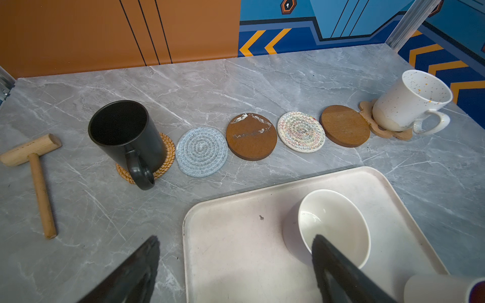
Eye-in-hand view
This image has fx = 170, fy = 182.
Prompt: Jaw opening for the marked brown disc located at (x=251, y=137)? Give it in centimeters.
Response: about 10.7 centimeters

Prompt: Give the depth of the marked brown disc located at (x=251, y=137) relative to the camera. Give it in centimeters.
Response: about 35.7 centimeters

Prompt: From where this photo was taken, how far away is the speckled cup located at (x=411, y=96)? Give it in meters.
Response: about 0.322 meters

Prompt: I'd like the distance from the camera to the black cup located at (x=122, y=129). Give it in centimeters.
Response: about 29.7 centimeters

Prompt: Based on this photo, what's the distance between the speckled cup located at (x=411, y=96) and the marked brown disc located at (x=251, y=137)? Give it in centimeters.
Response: about 31.1 centimeters

